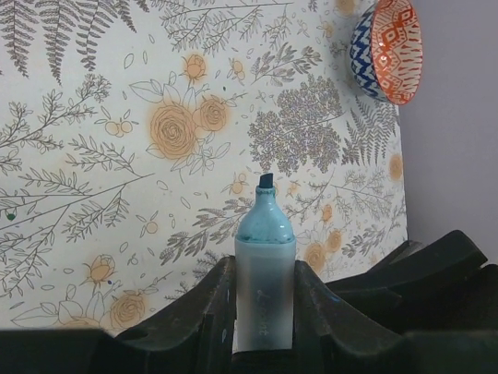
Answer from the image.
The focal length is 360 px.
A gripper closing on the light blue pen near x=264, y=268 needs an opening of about 0.9 in.
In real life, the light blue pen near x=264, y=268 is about 2.8 in long.
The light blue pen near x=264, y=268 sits 5.4 in from the camera.
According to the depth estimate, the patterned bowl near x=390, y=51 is 17.6 in from the camera.
